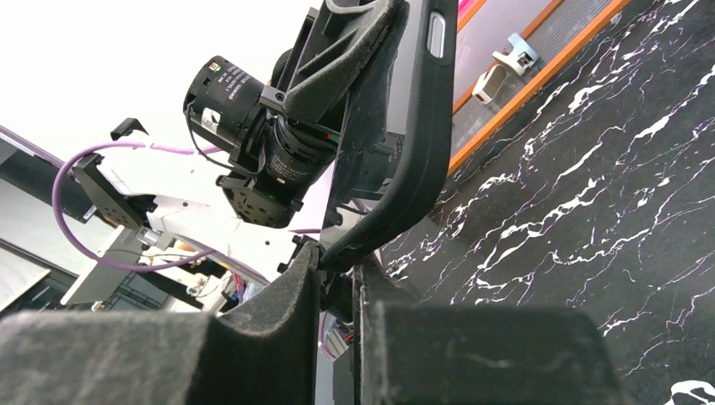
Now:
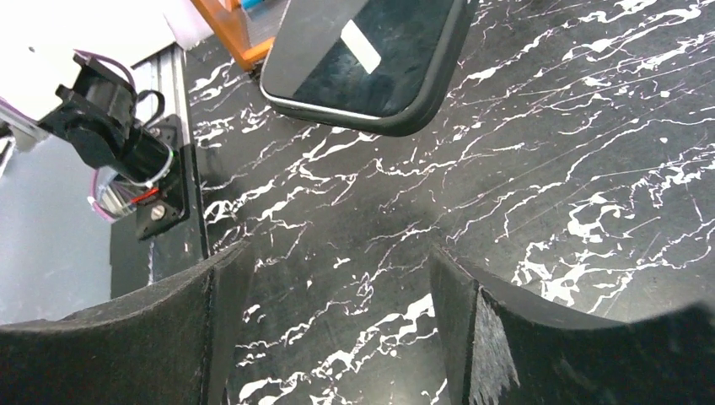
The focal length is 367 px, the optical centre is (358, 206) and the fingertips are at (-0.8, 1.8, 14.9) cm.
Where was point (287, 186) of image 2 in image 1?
[467, 300]
